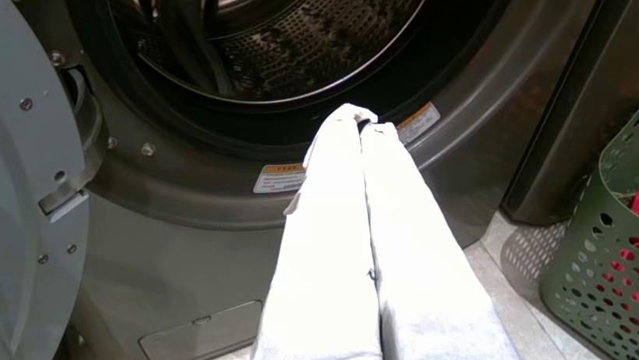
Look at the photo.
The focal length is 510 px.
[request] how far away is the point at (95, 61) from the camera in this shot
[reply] The camera is 38.0 centimeters from the point at (95, 61).
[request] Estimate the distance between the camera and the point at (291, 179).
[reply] About 57.6 centimeters from the camera.
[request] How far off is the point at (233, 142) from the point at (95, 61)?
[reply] Around 15.2 centimeters, point to point.
